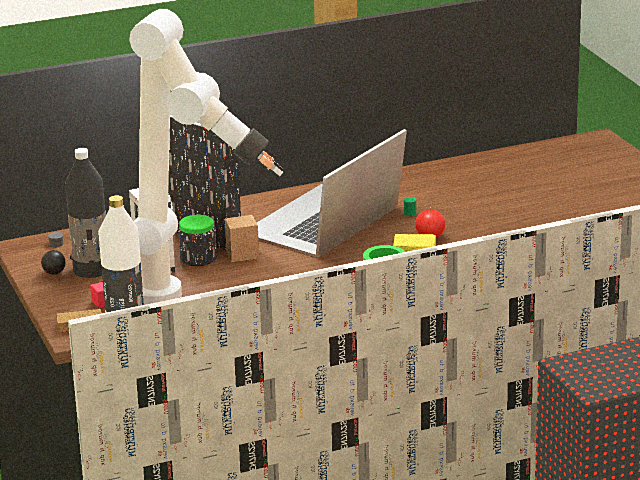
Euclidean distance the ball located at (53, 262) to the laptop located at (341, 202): 0.70 m.
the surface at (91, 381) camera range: 4.01 m.
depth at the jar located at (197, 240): 4.55 m.
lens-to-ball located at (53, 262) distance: 4.53 m.
